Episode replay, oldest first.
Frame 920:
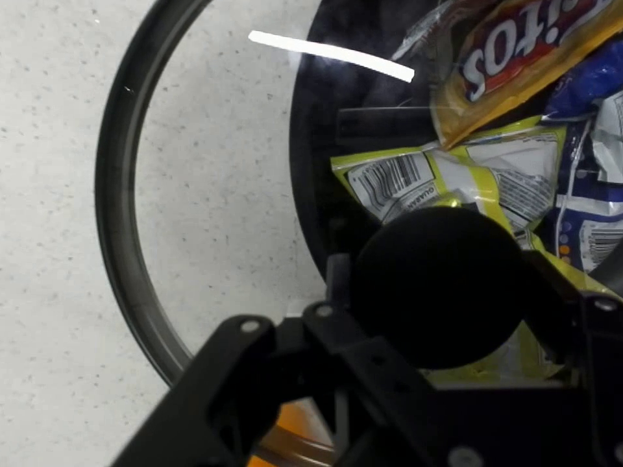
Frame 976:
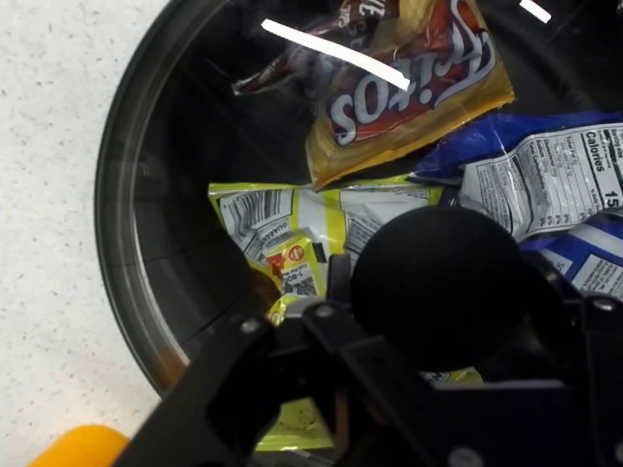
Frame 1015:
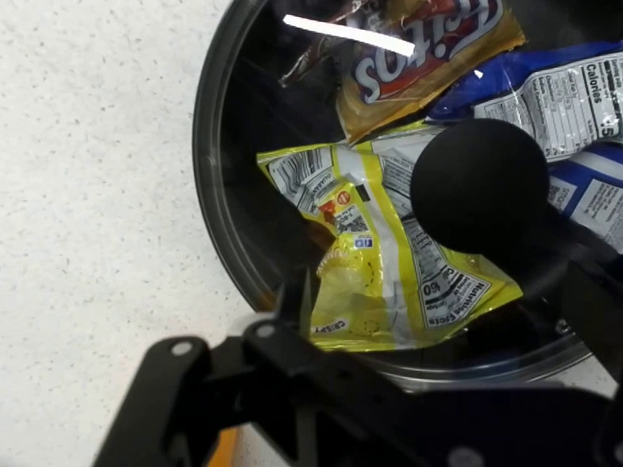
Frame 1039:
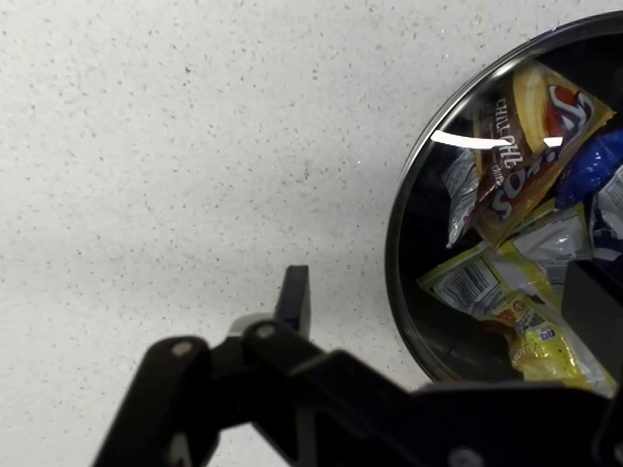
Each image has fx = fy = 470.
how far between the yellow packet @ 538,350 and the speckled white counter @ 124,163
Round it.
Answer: about 31 cm
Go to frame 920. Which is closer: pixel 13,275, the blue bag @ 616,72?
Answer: the blue bag @ 616,72
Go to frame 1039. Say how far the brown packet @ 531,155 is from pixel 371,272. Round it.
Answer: about 14 cm
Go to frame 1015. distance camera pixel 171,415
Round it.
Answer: about 9 cm
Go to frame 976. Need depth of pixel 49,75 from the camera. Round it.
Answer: about 27 cm
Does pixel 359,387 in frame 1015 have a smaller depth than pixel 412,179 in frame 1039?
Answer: yes
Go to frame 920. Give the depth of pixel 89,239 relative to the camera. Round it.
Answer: about 30 cm
